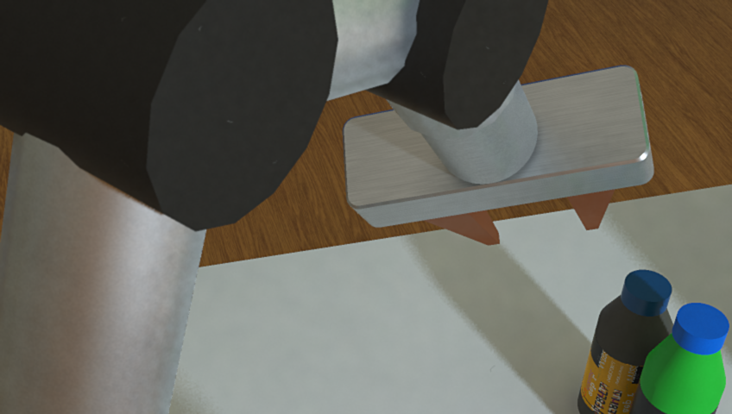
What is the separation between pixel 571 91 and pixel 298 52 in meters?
0.252

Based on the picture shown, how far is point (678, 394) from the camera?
0.633 m

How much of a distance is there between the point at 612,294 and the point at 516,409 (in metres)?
0.150

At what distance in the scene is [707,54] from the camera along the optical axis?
295.5 centimetres

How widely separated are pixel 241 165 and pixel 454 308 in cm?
57.5

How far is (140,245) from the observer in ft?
0.901

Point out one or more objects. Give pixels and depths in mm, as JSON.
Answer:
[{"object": "bottle", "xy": [625, 343], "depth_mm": 688}]

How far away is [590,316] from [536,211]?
5.159 ft

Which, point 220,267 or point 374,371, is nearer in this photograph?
point 374,371

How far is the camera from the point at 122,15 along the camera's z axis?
0.238 metres

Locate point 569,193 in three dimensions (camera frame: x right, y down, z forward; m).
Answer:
(0.097, -0.006, 0.512)

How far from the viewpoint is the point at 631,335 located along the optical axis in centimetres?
68.6

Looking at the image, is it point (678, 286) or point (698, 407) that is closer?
point (698, 407)

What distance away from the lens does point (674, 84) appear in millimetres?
2829

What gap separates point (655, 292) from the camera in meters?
0.678

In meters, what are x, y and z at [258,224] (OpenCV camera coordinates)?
(-0.232, 0.038, 2.310)

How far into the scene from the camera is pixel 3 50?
0.255m

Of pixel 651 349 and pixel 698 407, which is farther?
pixel 651 349
